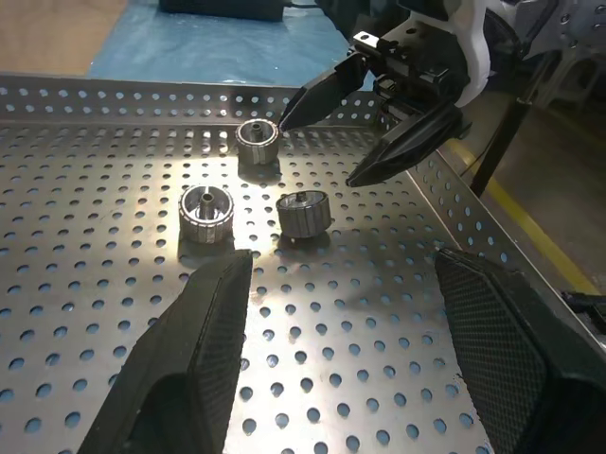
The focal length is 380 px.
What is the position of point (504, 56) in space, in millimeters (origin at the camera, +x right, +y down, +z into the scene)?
(134, -116, 244)

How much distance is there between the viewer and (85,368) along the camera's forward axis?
174 millimetres

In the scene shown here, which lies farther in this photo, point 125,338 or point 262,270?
point 262,270

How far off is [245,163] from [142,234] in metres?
0.11

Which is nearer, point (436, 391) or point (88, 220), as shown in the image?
point (436, 391)

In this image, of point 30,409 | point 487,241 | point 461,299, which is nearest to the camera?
point 461,299

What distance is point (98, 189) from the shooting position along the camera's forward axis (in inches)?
10.56

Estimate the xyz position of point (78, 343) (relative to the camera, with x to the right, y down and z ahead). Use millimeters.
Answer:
(-111, 56, 182)

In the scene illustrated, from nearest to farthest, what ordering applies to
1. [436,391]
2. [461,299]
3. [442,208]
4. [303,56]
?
[461,299] < [436,391] < [442,208] < [303,56]

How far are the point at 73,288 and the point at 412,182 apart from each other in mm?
267

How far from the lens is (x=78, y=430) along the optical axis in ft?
0.51

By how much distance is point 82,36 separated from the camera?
18.90 inches

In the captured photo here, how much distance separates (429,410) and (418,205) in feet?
0.55

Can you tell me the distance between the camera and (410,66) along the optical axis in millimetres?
224

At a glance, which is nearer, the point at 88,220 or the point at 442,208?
the point at 88,220

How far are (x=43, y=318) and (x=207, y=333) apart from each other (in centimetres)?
17.1

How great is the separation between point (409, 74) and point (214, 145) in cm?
17.5

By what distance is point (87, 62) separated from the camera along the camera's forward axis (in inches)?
16.67

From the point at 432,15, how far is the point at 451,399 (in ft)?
0.69

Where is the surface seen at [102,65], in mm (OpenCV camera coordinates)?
(-230, -190, 422)

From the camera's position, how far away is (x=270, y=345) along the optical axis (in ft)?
0.64

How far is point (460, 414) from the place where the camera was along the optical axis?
0.587 feet

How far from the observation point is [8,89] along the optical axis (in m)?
0.30
